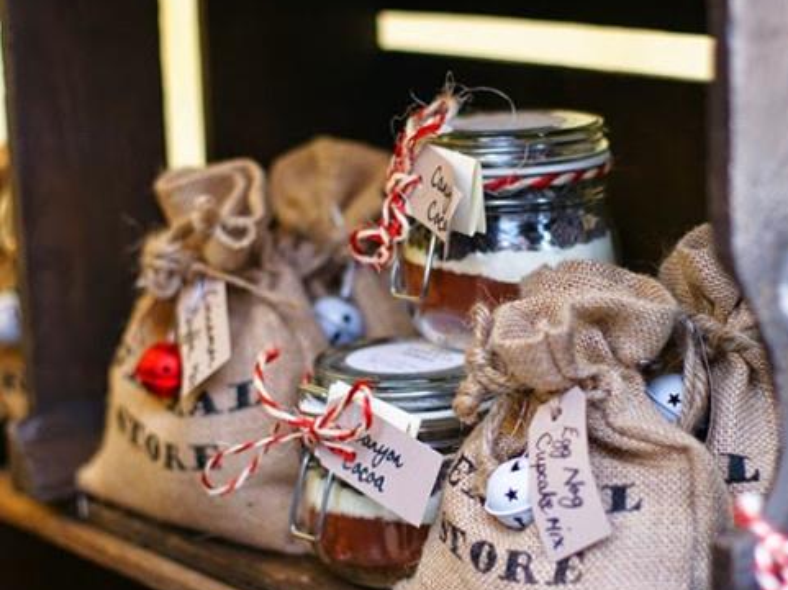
> Let me know the depth of the handwritten gift tag at (564, 479). Measure in feet. Roughly is fine. Return JSON.
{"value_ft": 4}
> Tell me which is bigger: the handwritten gift tag at (564, 479) or the glass mason jar at (349, 510). Return JSON.
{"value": "glass mason jar"}
